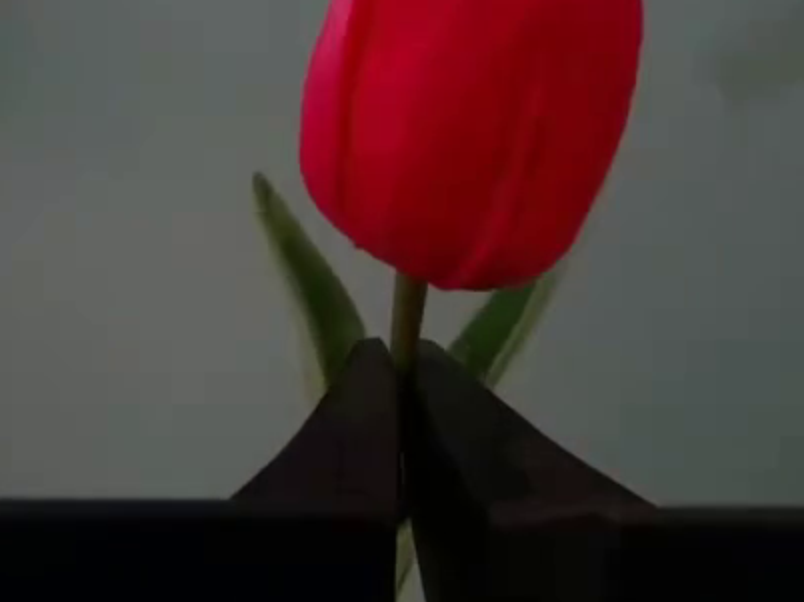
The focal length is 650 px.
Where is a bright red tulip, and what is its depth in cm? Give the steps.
Position in the image: (477, 61)
Endpoints: (305, 90), (633, 90)
Size in the image = 633 - 305 = 328 px
Real size ≈ 4.2 cm
Distance = focal length · real size / size in the image = 650 · 4.2 / 328 = 8.3 cm
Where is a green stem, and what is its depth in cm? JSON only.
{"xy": [409, 335], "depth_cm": 10.4}
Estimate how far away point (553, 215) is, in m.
0.083
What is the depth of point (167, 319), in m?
0.298
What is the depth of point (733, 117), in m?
0.197
